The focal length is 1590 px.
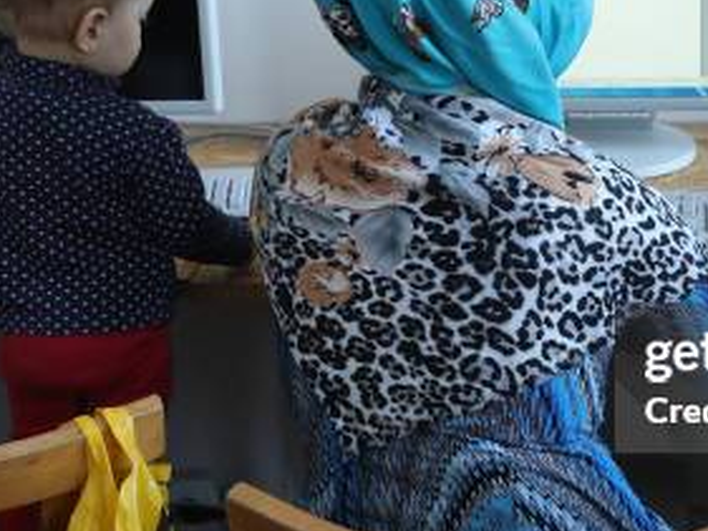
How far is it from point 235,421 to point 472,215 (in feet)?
3.76

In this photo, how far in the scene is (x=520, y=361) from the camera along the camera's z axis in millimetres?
1233

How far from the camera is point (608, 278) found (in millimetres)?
1253

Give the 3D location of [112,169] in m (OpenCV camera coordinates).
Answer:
(-0.24, -0.09, 1.58)

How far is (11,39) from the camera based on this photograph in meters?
1.81

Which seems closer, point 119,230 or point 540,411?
point 540,411

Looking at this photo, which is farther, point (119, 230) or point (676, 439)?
point (676, 439)

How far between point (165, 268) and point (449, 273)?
511 mm

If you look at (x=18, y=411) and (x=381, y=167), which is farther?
(x=18, y=411)

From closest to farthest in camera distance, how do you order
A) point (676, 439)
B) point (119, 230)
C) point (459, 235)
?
point (459, 235)
point (119, 230)
point (676, 439)

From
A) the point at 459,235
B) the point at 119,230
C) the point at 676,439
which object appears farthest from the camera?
the point at 676,439

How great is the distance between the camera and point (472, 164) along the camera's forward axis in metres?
1.23

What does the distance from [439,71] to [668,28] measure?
2.33 feet

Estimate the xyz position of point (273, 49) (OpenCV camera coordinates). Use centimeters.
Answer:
(-11, -29, 217)

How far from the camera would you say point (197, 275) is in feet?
5.58

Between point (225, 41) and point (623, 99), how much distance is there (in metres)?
0.57

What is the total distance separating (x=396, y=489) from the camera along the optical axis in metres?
1.31

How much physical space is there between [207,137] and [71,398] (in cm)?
55

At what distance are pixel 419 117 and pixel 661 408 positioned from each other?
60cm

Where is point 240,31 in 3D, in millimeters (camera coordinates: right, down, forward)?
(-153, -318, 2170)

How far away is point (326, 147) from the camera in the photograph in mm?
1298

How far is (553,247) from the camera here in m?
1.22

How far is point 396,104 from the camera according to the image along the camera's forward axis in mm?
1292
